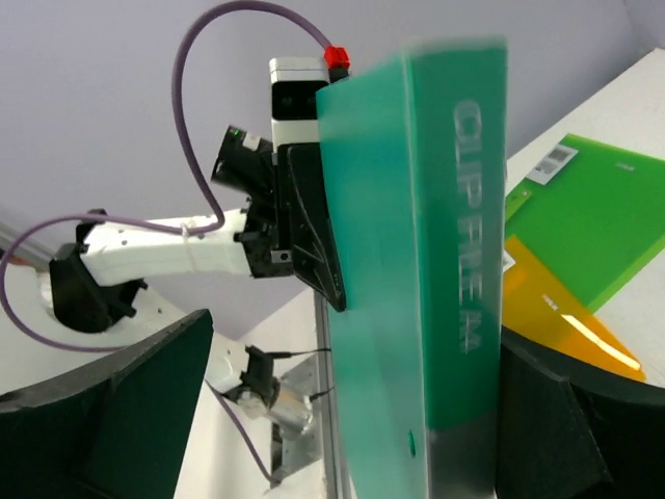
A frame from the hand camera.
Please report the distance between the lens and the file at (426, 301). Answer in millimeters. 94
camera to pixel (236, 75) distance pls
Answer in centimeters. 63.0
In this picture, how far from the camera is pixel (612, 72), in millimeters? 679
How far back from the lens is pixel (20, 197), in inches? 27.8
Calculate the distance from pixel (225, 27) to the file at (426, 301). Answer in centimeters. 62.7
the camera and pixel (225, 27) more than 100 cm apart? Nope.
